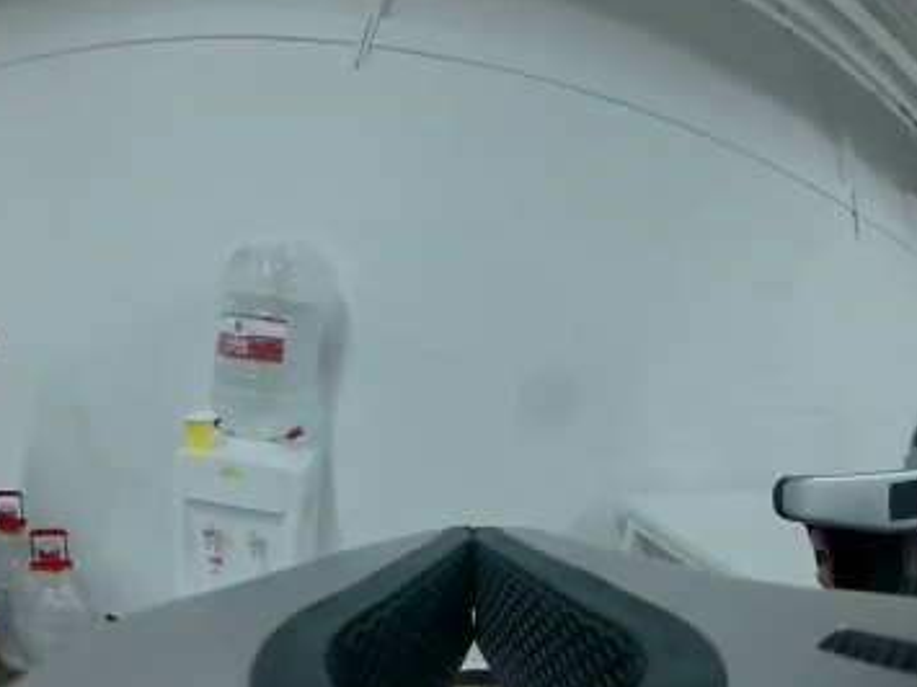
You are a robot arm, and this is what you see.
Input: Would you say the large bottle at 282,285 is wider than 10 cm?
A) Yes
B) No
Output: A
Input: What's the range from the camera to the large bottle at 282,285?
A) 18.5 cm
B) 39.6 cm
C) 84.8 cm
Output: C
